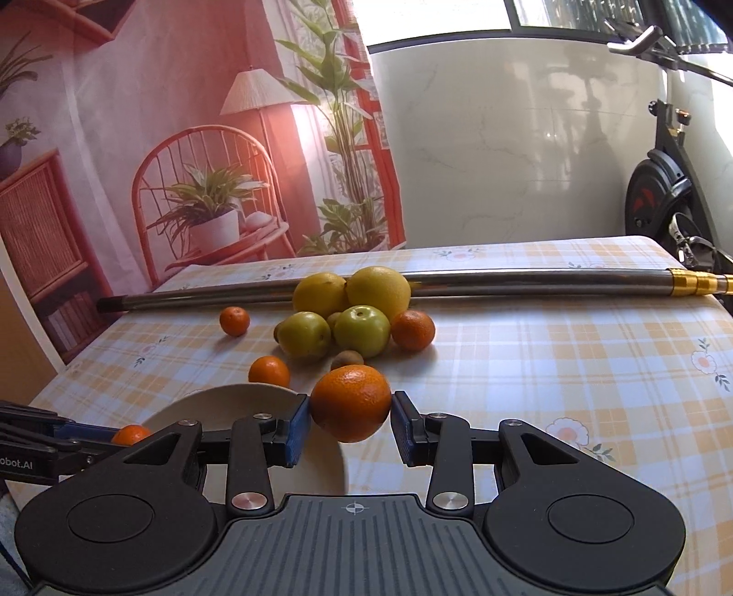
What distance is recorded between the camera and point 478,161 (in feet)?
3.907

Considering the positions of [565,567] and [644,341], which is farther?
[644,341]

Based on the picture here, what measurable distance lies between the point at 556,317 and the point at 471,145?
3.789 feet

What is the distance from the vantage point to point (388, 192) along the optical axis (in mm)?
1198

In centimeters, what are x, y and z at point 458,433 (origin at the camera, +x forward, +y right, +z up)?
(8.5, 2.9, -3.0)

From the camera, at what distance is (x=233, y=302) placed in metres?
0.458

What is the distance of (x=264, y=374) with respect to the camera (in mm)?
269

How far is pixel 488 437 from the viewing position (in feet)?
0.282

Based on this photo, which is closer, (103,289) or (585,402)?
(585,402)

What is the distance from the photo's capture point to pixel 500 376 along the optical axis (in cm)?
24.4

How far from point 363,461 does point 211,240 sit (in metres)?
0.781

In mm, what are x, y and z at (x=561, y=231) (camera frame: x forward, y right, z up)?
(1227, 899, 380)

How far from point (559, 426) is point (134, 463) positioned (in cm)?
23.0

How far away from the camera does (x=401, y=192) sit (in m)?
1.343

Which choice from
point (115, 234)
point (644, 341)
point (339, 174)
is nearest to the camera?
point (644, 341)

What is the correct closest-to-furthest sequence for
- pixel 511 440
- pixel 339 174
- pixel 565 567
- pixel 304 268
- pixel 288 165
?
pixel 565 567
pixel 511 440
pixel 304 268
pixel 288 165
pixel 339 174

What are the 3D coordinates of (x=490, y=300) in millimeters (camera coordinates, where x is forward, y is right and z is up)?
(332, 144, 21)

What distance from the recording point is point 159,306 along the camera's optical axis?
0.520 meters

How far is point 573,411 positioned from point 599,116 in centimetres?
140.9

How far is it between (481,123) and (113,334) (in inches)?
53.63

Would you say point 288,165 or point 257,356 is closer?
point 257,356

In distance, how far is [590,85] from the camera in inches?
33.51

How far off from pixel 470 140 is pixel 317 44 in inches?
27.04
